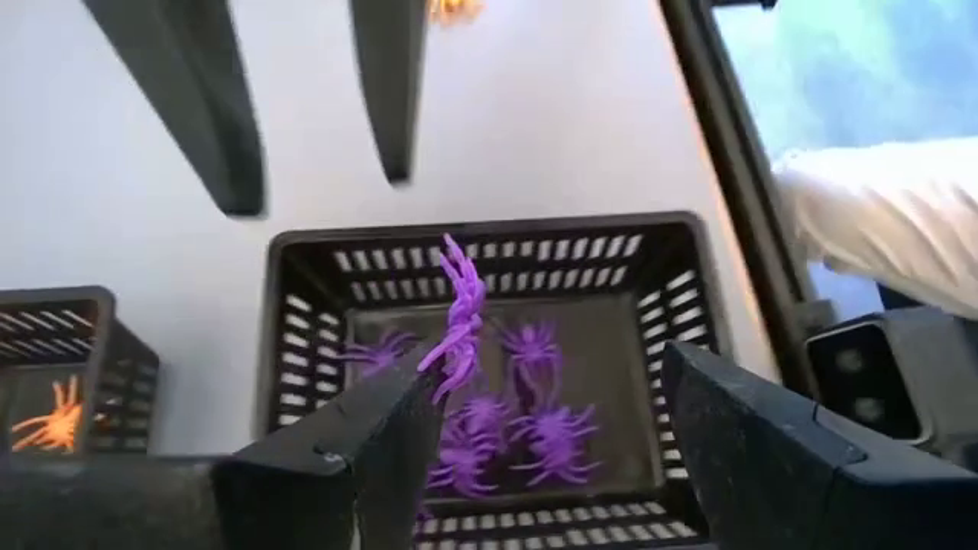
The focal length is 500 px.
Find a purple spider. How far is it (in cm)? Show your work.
Pixel: (555, 428)
Opposite edges: (552, 410), (556, 476)
Size in pixels = √((556 − 552)² + (476 − 410)²) = 66 px
Physical size ≈ 2.6 cm
Distance from the camera = focal length × physical size ÷ size in pixels = 500 × 2.6 ÷ 66 = 19.7 cm
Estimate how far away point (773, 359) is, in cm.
22.7
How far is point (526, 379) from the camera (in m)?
0.215
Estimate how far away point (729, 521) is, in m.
0.079
